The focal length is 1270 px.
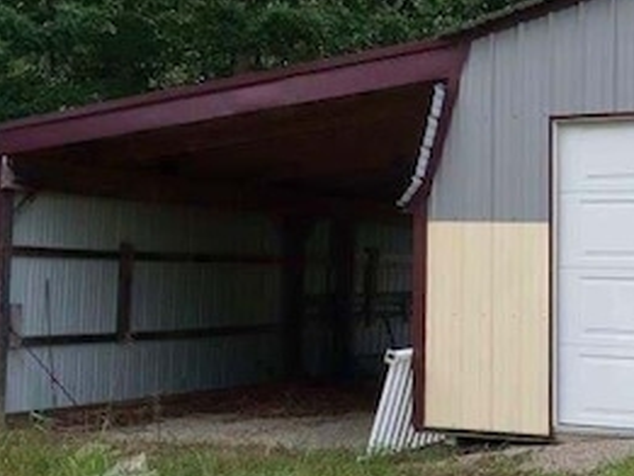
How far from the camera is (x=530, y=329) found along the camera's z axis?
7.85 metres

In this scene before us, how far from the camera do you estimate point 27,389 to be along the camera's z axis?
10.0 metres

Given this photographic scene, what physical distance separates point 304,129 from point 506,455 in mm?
3425

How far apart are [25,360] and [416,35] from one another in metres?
6.85

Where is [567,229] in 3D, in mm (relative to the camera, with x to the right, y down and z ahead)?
(1556, -51, 7819)

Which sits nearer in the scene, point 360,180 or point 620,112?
point 620,112

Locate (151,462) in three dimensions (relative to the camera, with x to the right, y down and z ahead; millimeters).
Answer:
(-999, 1372, 8030)

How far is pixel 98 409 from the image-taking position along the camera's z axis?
10.8m

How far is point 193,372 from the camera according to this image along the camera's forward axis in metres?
12.1

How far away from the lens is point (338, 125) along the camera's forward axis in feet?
32.3

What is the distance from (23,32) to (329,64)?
22.0 feet

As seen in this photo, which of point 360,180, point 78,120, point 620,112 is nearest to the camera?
point 620,112

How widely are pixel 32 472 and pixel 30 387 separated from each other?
7.63 ft

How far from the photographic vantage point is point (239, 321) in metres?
12.9

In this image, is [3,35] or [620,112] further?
[3,35]

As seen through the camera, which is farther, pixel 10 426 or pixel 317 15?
pixel 317 15

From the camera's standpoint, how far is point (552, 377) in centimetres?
778

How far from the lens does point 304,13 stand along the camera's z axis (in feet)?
47.0

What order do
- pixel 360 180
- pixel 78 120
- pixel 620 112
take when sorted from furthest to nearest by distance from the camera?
pixel 360 180 → pixel 78 120 → pixel 620 112

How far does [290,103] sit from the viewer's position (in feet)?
28.6

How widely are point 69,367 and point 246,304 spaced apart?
2846 mm

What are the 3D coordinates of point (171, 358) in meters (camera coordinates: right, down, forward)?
(-1.30, 1.08, 11.78)

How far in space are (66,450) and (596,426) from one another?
3.41m
